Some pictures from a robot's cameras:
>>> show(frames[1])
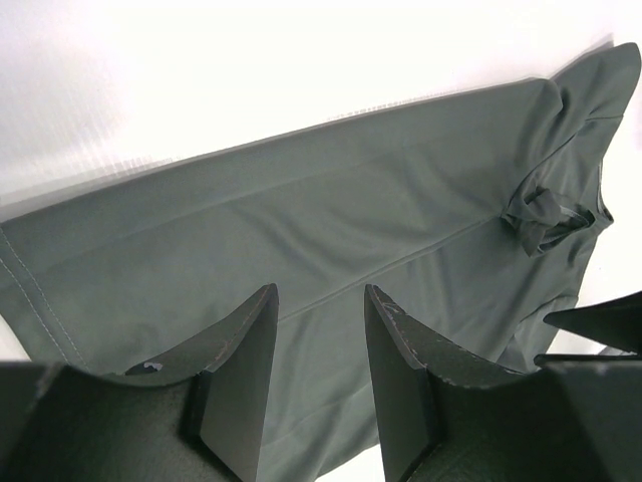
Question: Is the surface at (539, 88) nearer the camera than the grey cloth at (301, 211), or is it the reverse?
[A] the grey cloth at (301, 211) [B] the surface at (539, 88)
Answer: A

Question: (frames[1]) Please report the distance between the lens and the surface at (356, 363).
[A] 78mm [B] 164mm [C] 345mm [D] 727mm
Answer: C

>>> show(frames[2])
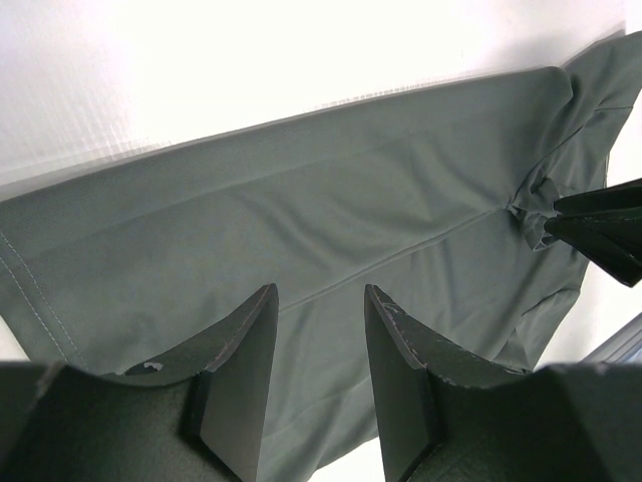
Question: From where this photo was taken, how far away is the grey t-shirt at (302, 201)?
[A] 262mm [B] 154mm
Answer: A

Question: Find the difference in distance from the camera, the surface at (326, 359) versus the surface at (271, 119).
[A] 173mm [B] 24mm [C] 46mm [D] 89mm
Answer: D

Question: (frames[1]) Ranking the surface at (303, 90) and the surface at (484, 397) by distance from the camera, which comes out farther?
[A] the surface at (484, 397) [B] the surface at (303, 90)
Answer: B

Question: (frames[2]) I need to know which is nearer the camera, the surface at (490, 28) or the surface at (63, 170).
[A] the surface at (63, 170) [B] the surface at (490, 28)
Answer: A

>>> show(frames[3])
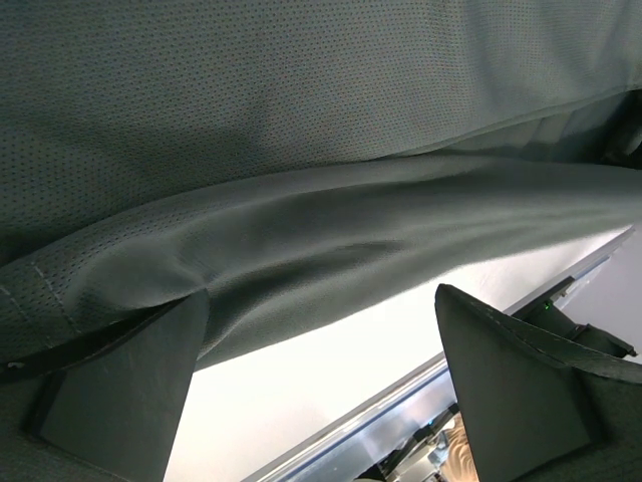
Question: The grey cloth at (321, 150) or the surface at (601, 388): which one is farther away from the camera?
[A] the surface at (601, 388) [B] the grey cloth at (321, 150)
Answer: B

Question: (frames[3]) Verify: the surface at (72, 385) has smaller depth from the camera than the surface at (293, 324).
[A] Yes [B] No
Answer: A

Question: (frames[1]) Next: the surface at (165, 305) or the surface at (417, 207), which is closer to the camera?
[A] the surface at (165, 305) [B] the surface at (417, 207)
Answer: A

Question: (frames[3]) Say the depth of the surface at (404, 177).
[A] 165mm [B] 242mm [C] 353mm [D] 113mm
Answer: A

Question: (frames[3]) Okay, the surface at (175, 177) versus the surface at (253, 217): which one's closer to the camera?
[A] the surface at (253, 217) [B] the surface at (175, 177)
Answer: B

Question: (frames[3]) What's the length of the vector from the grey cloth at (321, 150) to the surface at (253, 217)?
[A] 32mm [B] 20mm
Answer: A

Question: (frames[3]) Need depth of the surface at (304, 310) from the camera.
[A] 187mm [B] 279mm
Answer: A

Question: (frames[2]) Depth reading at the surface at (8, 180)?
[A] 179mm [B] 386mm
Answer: A

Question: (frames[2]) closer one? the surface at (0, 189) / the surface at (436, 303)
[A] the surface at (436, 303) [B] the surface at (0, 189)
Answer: B

